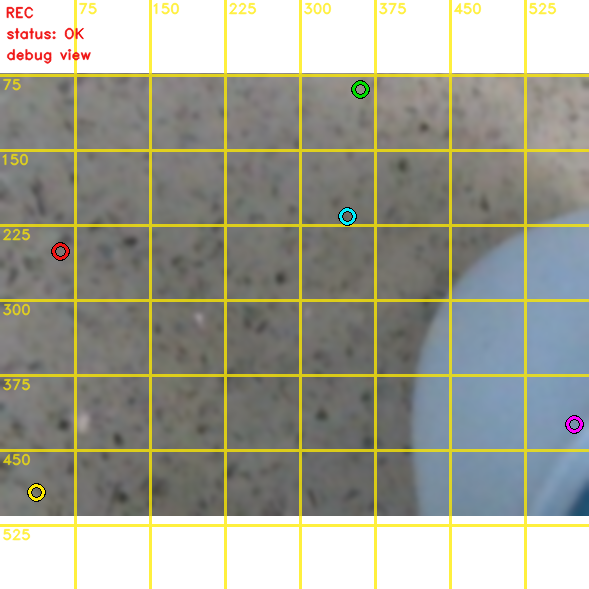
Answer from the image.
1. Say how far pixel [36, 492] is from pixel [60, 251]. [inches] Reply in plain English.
Somewhere around 1.6 inches.
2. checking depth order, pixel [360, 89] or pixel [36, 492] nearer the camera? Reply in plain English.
Pixel [36, 492], I think.
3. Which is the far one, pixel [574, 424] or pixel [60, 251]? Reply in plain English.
Probably pixel [60, 251].
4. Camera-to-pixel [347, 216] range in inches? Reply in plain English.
It's roughly 6.7 inches from the lens.
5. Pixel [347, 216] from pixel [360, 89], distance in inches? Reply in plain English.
Roughly 1.0 inches.
